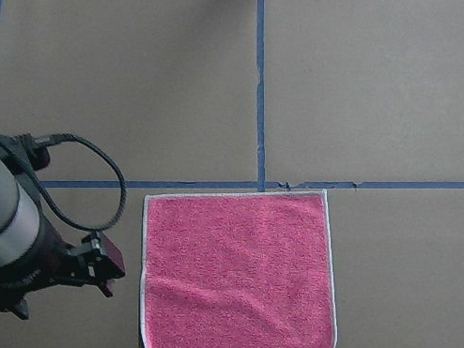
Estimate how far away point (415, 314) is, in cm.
83.3
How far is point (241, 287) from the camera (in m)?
0.840
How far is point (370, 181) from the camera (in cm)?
89.9
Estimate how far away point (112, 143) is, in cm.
92.2
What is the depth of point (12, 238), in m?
0.521
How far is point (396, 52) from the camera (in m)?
0.979
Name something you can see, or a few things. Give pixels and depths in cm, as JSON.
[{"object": "pink towel grey hem", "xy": [231, 281], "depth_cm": 84.4}]
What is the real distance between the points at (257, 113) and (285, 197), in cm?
14.0
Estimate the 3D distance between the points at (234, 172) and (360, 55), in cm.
26.9
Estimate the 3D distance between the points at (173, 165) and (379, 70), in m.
0.336
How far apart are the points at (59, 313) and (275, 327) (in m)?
0.274
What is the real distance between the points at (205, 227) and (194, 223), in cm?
1.5
